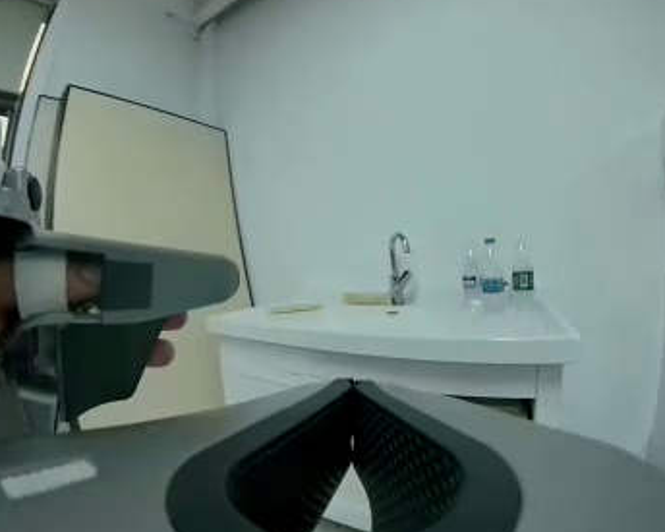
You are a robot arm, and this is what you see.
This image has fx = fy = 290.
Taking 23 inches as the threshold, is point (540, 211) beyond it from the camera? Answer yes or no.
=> Yes
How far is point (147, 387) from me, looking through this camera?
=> Depth: 111.9 centimetres.
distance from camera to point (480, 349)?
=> About 51.8 centimetres.
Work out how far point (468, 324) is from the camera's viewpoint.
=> It's roughly 65.6 centimetres from the lens.
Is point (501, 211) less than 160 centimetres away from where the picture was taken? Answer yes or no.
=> Yes
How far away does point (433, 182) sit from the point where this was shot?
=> That's 102.5 centimetres.
